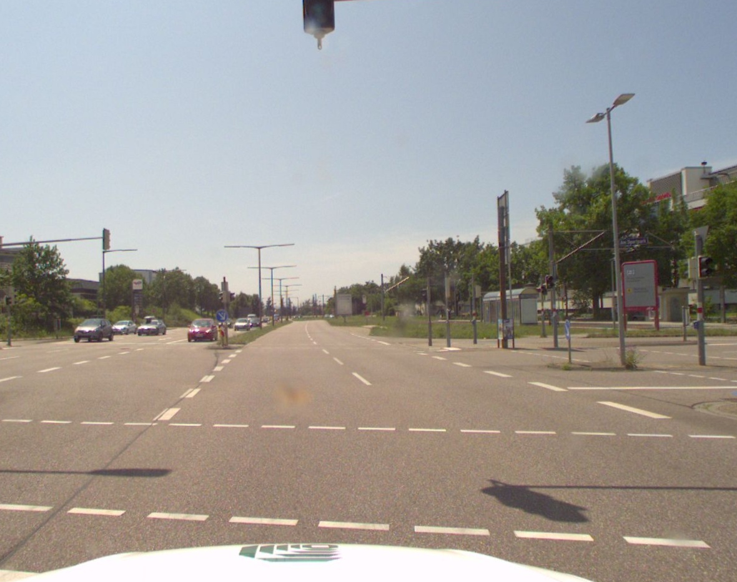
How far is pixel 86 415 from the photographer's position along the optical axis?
9.08m

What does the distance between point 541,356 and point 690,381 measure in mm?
8156

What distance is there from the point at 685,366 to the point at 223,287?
22.4 metres

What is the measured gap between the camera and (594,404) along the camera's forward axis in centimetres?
1077

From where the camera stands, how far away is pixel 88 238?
32.2 metres

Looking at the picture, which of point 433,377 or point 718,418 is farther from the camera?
point 433,377

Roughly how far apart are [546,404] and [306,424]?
4.38 metres

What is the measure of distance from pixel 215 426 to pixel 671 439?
573cm

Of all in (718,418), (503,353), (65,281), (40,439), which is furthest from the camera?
(65,281)

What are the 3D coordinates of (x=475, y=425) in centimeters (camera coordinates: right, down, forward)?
(139, 183, 854)

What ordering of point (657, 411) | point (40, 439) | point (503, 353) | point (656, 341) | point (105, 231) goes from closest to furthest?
point (40, 439)
point (657, 411)
point (503, 353)
point (656, 341)
point (105, 231)

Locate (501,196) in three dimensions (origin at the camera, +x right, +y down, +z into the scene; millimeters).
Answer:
(5667, -4146, 28563)

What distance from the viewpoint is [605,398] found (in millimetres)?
11559

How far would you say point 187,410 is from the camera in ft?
31.6

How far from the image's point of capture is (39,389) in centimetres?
1220

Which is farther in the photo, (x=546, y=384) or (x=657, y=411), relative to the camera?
(x=546, y=384)

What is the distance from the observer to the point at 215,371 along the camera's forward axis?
16.8 meters

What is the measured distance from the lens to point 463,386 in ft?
43.1

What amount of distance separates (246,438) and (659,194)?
66.0 m

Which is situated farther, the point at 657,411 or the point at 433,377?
the point at 433,377

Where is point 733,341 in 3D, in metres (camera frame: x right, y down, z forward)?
(14.46, 2.10, 27.03)

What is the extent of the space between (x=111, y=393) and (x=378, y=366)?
28.5ft

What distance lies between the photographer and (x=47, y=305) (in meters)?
54.2
